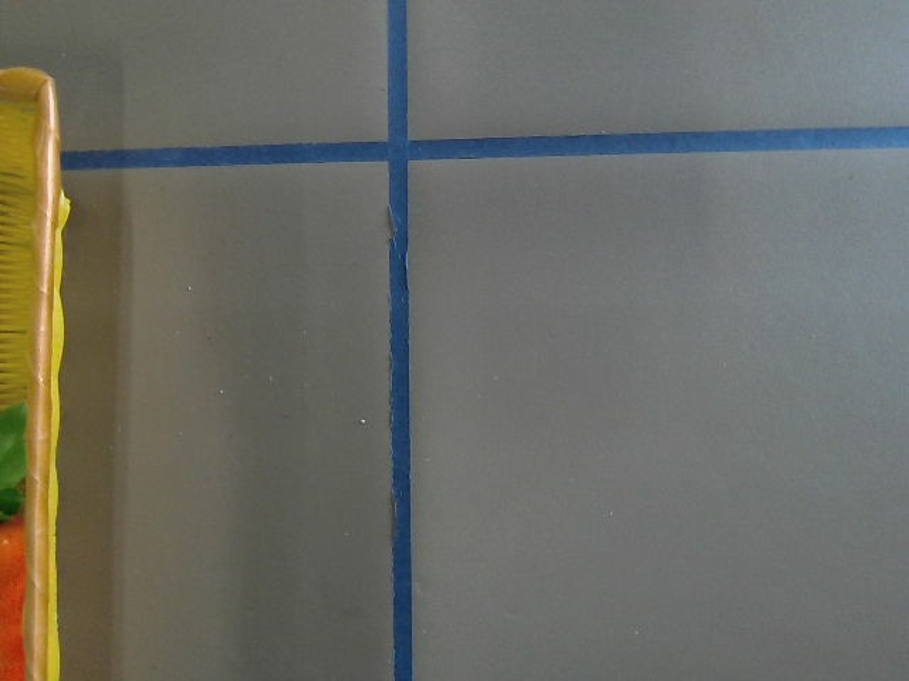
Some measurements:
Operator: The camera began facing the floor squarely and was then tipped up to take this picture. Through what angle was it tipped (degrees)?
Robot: 4 degrees
